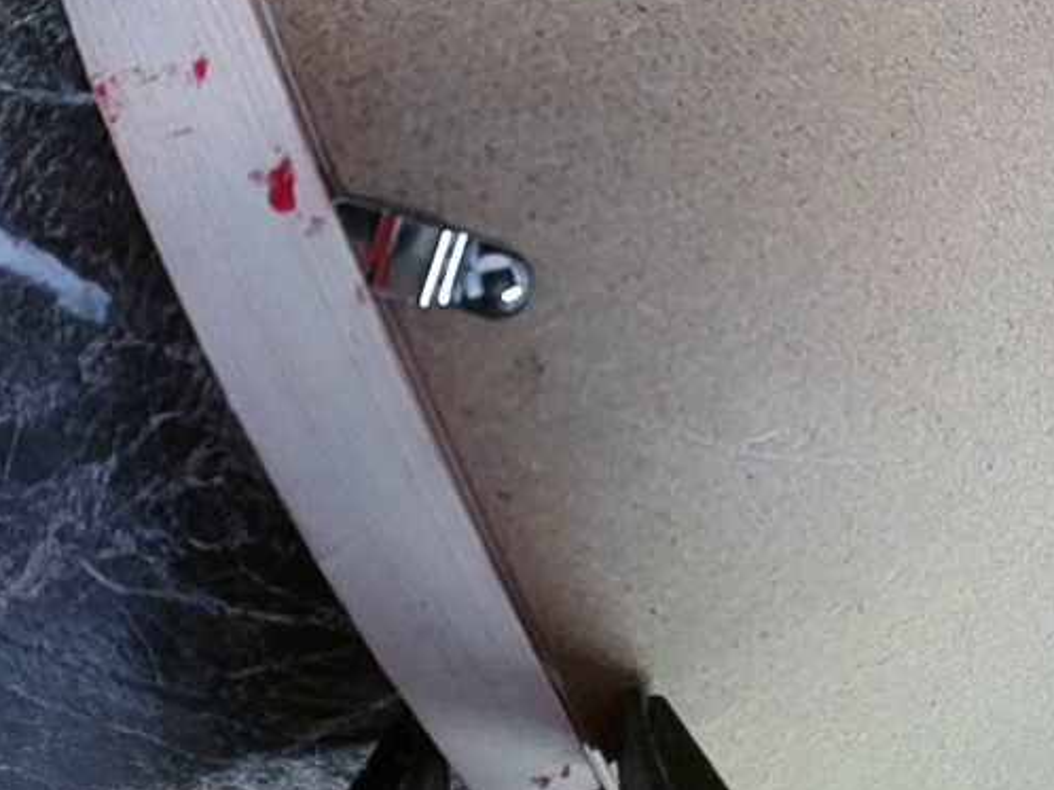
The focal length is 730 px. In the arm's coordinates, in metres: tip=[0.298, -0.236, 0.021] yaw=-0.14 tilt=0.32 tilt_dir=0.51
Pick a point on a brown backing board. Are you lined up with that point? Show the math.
Brown backing board: at (834, 126)
Where the gripper would land: (534, 731)
Error right in the picture ≈ 0.041 m
Error up in the picture ≈ 0.081 m
Picture right, in the arm's axes = (cos(yaw), sin(yaw)) = (cos(-0.14), sin(-0.14)) = (0.990, -0.140)
Picture up, in the arm's axes = (-sin(yaw), cos(yaw)) = (0.140, 0.990)
Move = error right × picture right + error up × picture up = 0.041 × (0.990, -0.140) + 0.081 × (0.140, 0.990) = (0.052, 0.074) m
New position = tip + move = (0.298, -0.236) + (0.052, 0.074) = (0.350, -0.162) m
Distance to move = √(0.052² + 0.074²) = 0.090 m
Lined up (within 0.02 m)? 0.090 ≥ 0.02, so no
